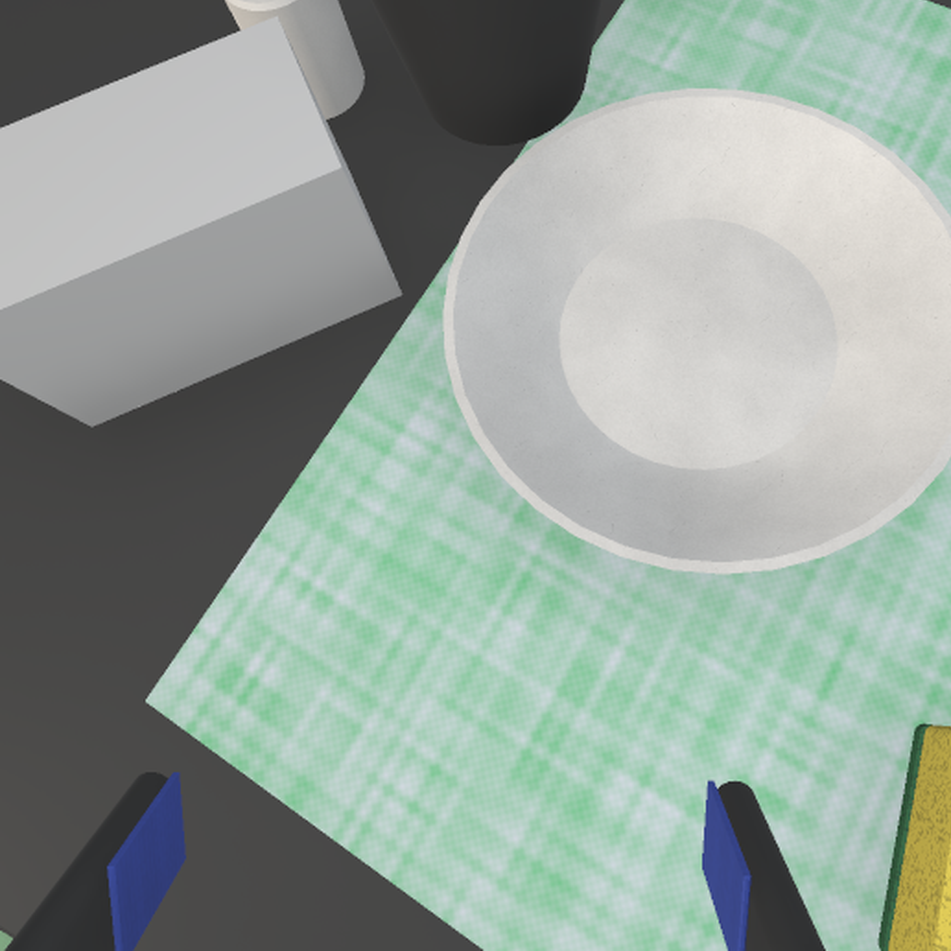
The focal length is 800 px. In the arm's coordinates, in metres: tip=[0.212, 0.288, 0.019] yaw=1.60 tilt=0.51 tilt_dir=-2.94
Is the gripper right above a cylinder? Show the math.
Cylinder: pixel (303, 6)
Going straight down, the gripper lands at: (510, 758)
Error right in the picture ~ -0.064 m
Error up in the picture ~ 0.217 m
Picture right, in the arm's axes = (cos(yaw), sin(yaw)) = (cos(1.60), sin(1.60)) = (-0.029, 1.000)
Picture up, in the arm's axes = (-sin(yaw), cos(yaw)) = (-1.000, -0.029)
Move = error right * picture right + error up * picture up = -0.064 * (-0.029, 1.000) + 0.217 * (-1.000, -0.029) = (-0.215, -0.070) m
Target = tip + move = (0.212, 0.288) + (-0.215, -0.070) = (-0.003, 0.218) m
Distance to move = sqrt((-0.215)**2 + (-0.070)**2) = 0.226 m
Lined up (within 0.02 m)? 0.226 >= 0.02, so no
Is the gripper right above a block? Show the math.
Block: pixel (177, 229)
Going straight down, the gripper lands at: (510, 758)
Error right in the picture ~ -0.079 m
Error up in the picture ~ 0.126 m
Picture right, in the arm's axes = (cos(yaw), sin(yaw)) = (cos(1.60), sin(1.60)) = (-0.029, 1.000)
Picture up, in the arm's axes = (-sin(yaw), cos(yaw)) = (-1.000, -0.029)
Move = error right * picture right + error up * picture up = -0.079 * (-0.029, 1.000) + 0.126 * (-1.000, -0.029) = (-0.124, -0.083) m
Target = tip + move = (0.212, 0.288) + (-0.124, -0.083) = (0.088, 0.205) m
Distance to move = sqrt((-0.124)**2 + (-0.083)**2) = 0.149 m
Lined up (within 0.02 m)? 0.149 >= 0.02, so no
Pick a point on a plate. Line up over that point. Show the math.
Plate: pixel (714, 330)
Going straight down, the gripper lands at: (510, 758)
Error right in the picture ~ 0.061 m
Error up in the picture ~ 0.125 m
Picture right, in the arm's axes = (cos(yaw), sin(yaw)) = (cos(1.60), sin(1.60)) = (-0.029, 1.000)
Picture up, in the arm's axes = (-sin(yaw), cos(yaw)) = (-1.000, -0.029)
Move = error right * picture right + error up * picture up = 0.061 * (-0.029, 1.000) + 0.125 * (-1.000, -0.029) = (-0.127, 0.057) m
Target = tip + move = (0.212, 0.288) + (-0.127, 0.057) = (0.085, 0.345) m
Distance to move = sqrt((-0.127)**2 + 0.057**2) = 0.139 m
Already lined up (within 0.02 m)? 0.139 >= 0.02, so no
